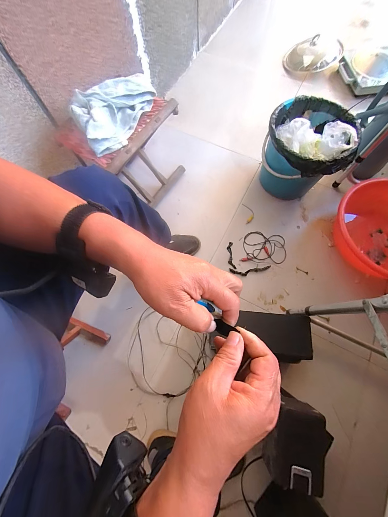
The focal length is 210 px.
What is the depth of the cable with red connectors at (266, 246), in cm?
79.3
